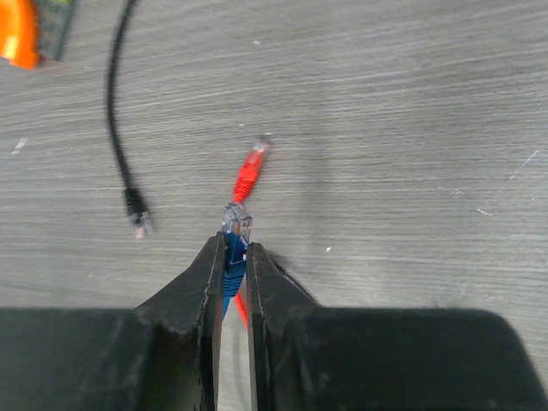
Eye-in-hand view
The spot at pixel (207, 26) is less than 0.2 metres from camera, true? No.
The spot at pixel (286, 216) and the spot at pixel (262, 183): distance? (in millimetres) Approx. 29 millimetres.
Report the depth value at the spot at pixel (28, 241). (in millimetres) Approx. 350 millimetres.
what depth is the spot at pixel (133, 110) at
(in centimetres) Approx. 30 centimetres.
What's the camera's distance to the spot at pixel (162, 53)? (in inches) Approx. 11 inches.
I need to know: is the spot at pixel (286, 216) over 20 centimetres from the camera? Yes.
